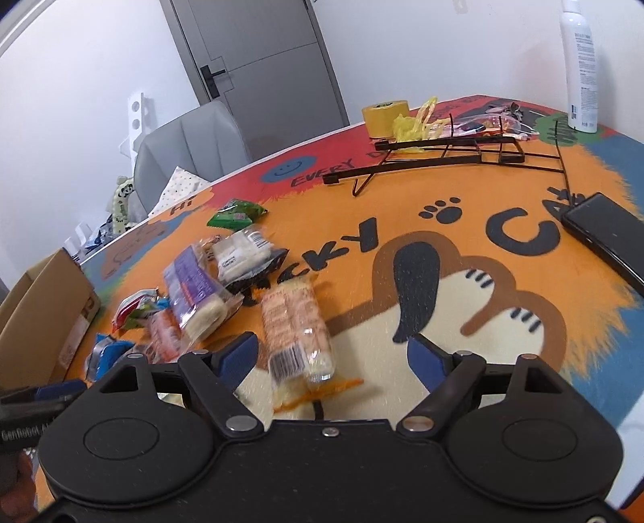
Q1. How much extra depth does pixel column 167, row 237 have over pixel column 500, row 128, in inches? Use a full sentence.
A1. Pixel column 167, row 237 is more remote from the camera than pixel column 500, row 128 by 2.6 inches.

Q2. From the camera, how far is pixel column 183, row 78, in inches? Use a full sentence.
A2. Relative to the camera, pixel column 183, row 78 sits at a depth of 57.5 inches.

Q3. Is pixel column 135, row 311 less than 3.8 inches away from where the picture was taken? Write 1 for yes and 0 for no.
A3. 0

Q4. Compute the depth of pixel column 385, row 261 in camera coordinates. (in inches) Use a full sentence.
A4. From the lens, pixel column 385, row 261 is about 9.3 inches away.

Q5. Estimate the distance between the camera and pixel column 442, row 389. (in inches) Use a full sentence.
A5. The range from the camera to pixel column 442, row 389 is 2.8 inches.

